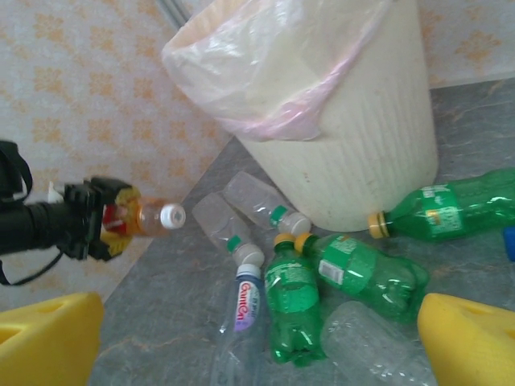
Spin the picture half a turn in its own plane. Which side of the green bottle located at (460, 208) is the yellow cap located at (378, 228) on then, left or right?
a. left
b. right
b
If the green bottle located at (460, 208) and the yellow cap located at (378, 228) swapped places, on which side of the yellow cap located at (378, 228) would the green bottle located at (460, 208) then be in the image, right or left?
a. left
b. right
a
